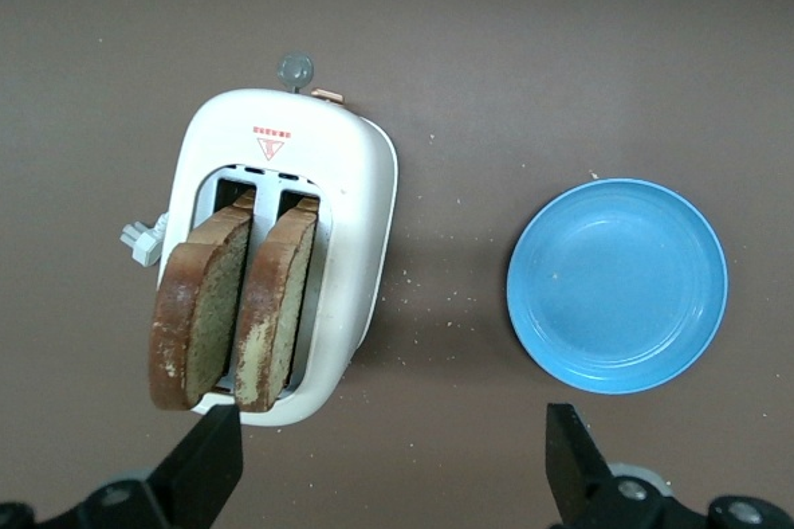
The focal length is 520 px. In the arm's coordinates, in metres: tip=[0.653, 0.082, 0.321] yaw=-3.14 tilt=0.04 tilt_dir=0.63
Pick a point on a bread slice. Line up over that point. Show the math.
Bread slice: pixel (201, 279)
Spot straight below the gripper: (428, 246)
Gap right in the image: about -0.108 m
Gap up in the image: about 0.021 m (measured parallel to the ground, though from here the point appears below the landing spot)
Image right, in the arm's axes = (cos(yaw), sin(yaw)) = (cos(-3.14), sin(-3.14)) = (-1.000, -0.002)
Image up, in the arm's axes = (-sin(yaw), cos(yaw)) = (0.002, -1.000)
Move = gap right * image right + gap up * image up = -0.108 * (-1.000, -0.002) + 0.021 * (0.002, -1.000) = (0.108, -0.021) m
New position = tip + move = (0.653, 0.082) + (0.108, -0.021) = (0.761, 0.061) m
Length of the move = sqrt(0.108^2 + (-0.021)^2) = 0.110 m
Lined up to begin with (within 0.02 m)? 0.110 >= 0.02, so no
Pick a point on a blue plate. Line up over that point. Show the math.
Blue plate: pixel (618, 273)
Spot straight below the gripper: (428, 246)
Gap right in the image: about 0.177 m
Gap up in the image: about -0.028 m
Image right, in the arm's axes = (cos(yaw), sin(yaw)) = (cos(-3.14), sin(-3.14)) = (-1.000, -0.002)
Image up, in the arm's axes = (-sin(yaw), cos(yaw)) = (0.002, -1.000)
Move = gap right * image right + gap up * image up = 0.177 * (-1.000, -0.002) + (-0.028) * (0.002, -1.000) = (-0.177, 0.028) m
New position = tip + move = (0.653, 0.082) + (-0.177, 0.028) = (0.476, 0.110) m
Length of the move = sqrt((-0.177)^2 + 0.028^2) = 0.179 m
Lined up to begin with (within 0.02 m)? 0.179 >= 0.02, so no
